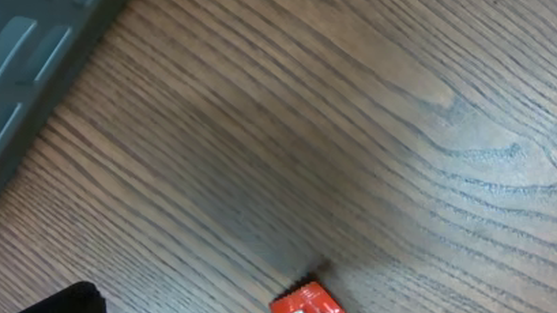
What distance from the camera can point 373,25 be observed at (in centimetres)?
20.7

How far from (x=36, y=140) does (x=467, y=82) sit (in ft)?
0.716

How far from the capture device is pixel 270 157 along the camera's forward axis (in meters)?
0.221

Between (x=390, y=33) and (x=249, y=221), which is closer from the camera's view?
(x=390, y=33)

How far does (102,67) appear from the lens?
0.759 ft

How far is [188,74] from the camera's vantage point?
0.736 feet

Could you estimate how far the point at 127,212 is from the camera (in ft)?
0.776

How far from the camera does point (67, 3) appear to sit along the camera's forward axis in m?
0.172

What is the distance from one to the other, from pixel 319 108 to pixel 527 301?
141 mm

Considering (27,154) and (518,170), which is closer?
(518,170)

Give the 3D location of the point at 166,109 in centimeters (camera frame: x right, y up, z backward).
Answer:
(-5.5, 2.3, -22.8)

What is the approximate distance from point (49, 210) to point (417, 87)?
0.647ft

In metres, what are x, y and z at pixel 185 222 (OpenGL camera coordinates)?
(-0.046, -0.033, -0.232)

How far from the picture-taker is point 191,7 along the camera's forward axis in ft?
0.725

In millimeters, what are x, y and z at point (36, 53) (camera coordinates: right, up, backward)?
(-90, 39, -177)

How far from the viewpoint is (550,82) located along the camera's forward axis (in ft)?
0.638

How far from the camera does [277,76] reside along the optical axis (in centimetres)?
21.7

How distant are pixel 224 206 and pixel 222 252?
0.078ft

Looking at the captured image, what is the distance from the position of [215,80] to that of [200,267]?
0.095 m

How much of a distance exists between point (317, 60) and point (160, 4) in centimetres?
8.2
